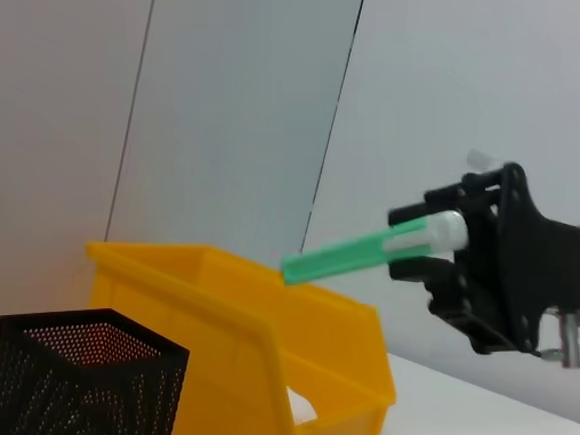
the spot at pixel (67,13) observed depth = 50 cm
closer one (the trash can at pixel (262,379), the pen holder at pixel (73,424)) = the pen holder
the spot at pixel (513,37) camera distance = 86 cm
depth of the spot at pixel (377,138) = 93 cm
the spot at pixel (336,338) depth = 55 cm
